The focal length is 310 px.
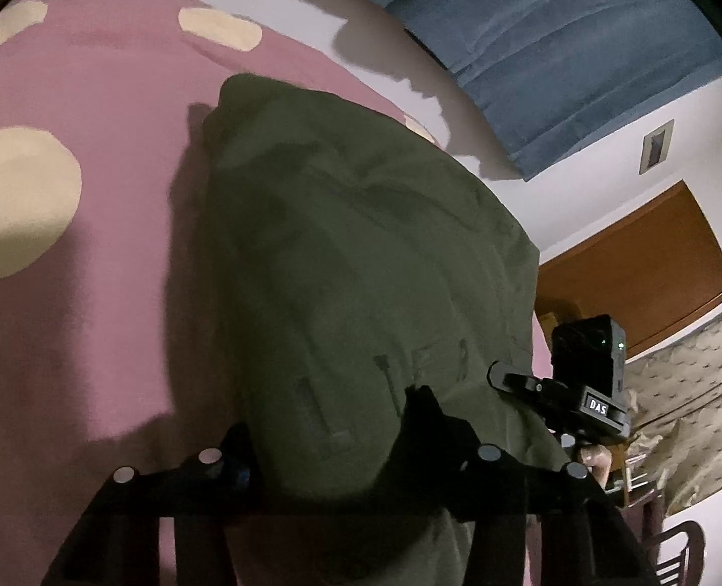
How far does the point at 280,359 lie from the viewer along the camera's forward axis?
0.089m

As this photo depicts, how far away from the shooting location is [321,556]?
0.209 feet

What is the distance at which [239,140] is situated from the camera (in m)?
0.136

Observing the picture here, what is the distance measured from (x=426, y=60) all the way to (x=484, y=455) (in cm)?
77.9

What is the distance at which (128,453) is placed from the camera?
0.074 meters

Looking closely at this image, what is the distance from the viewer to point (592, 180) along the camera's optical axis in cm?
114.2

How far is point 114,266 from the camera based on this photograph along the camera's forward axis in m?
0.101

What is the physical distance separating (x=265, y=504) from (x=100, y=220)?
0.446 ft

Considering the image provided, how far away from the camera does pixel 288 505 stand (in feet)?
0.231

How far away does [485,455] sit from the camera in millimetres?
68

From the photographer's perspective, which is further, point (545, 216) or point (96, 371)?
point (545, 216)

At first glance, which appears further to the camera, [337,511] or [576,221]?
[576,221]

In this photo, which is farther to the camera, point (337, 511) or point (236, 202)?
point (236, 202)

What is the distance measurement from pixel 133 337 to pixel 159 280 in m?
0.029

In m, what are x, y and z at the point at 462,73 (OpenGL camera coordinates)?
(0.226, 0.491, -0.534)

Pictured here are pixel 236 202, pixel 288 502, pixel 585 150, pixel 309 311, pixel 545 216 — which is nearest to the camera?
pixel 288 502

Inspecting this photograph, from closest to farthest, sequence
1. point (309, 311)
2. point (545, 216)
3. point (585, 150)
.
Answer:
point (309, 311) → point (585, 150) → point (545, 216)

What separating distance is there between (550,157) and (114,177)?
103.7 cm

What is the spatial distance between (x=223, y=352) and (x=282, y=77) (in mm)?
295

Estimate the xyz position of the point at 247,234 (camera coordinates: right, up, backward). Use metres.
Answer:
(-0.043, 0.023, -0.112)

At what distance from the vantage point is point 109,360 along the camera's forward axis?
0.086m

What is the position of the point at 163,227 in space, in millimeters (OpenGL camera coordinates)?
(-93, 33, -124)

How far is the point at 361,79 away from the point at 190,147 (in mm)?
601
